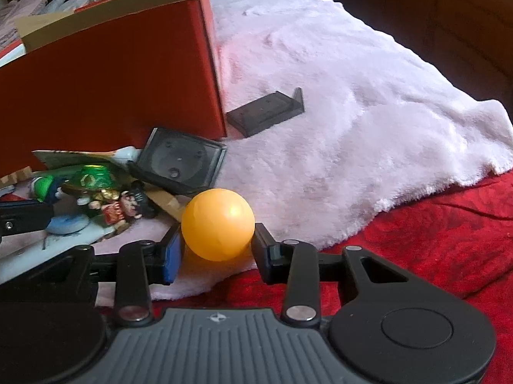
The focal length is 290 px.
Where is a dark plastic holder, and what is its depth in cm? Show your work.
Pixel: (267, 113)
Edges: (233, 127), (302, 96)
Size in pixels = sqrt((302 - 233)^2 + (127 - 96)^2) = 76 px
Actual size: about 6.9 cm
Depth = focal length * actual size / size in pixels = 290 * 6.9 / 76 = 26.3 cm
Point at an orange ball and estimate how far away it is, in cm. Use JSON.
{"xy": [218, 224], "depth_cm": 12.6}
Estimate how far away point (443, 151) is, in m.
0.180
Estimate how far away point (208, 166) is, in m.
0.217
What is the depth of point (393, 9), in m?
1.173
